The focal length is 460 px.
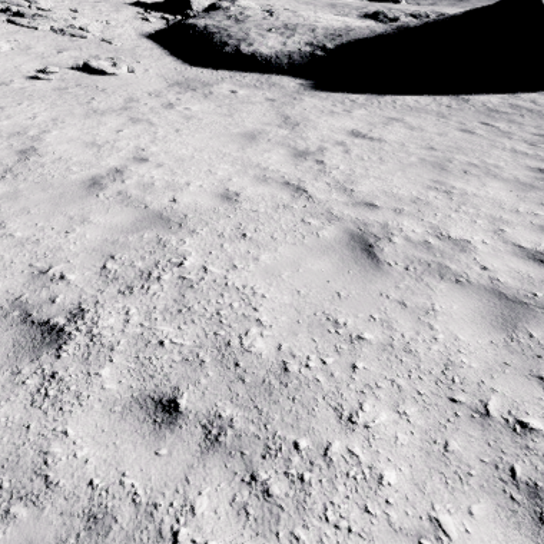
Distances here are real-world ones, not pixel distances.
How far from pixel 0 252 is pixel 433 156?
24.3 feet

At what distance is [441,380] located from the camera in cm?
331

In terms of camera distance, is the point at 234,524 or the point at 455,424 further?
the point at 455,424

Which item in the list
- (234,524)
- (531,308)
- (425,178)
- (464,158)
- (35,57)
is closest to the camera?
(234,524)

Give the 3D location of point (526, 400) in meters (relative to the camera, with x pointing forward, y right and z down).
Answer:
(3.10, 1.76, 0.88)

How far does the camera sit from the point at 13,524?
8.83 feet

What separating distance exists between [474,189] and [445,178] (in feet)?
2.21

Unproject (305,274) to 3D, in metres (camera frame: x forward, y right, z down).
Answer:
(4.63, 0.35, 0.00)

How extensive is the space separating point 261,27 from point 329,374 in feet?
77.3

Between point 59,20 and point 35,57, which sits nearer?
point 35,57

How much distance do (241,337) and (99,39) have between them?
22537mm

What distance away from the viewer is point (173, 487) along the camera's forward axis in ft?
9.14

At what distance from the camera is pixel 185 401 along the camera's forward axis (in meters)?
3.31

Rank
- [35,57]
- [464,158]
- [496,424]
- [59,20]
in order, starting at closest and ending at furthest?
[496,424], [464,158], [35,57], [59,20]

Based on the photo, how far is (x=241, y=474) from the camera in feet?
9.23

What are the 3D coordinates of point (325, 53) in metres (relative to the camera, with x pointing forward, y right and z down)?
(20.57, 2.55, -10.45)

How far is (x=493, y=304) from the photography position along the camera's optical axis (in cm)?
408

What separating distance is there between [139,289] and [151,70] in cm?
1622

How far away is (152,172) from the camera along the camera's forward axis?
296 inches

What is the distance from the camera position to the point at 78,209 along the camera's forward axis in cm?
615

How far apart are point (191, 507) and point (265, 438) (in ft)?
1.79

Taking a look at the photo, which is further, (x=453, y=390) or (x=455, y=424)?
(x=453, y=390)

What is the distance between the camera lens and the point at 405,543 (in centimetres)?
242
